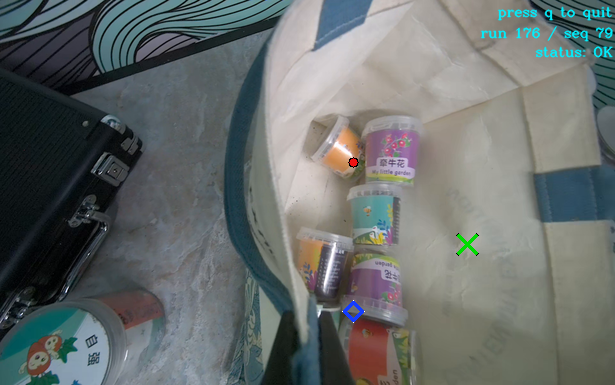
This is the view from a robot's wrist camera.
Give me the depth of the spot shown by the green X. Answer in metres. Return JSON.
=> {"value_m": 0.238}
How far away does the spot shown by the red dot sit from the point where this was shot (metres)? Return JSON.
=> {"value_m": 0.288}
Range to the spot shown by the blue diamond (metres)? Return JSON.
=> {"value_m": 0.235}
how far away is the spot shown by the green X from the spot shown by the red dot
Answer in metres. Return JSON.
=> {"value_m": 0.156}
